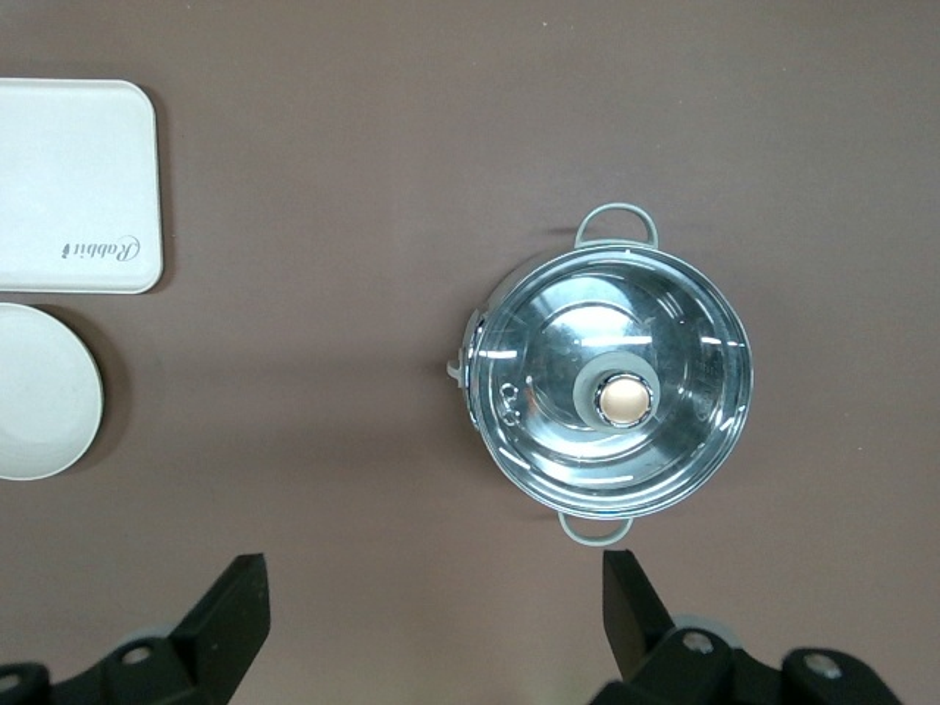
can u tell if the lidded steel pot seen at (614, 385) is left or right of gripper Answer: Right
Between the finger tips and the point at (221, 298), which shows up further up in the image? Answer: The point at (221, 298)
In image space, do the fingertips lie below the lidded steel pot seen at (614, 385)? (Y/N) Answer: Y
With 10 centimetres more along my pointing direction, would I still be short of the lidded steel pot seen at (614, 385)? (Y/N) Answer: Y
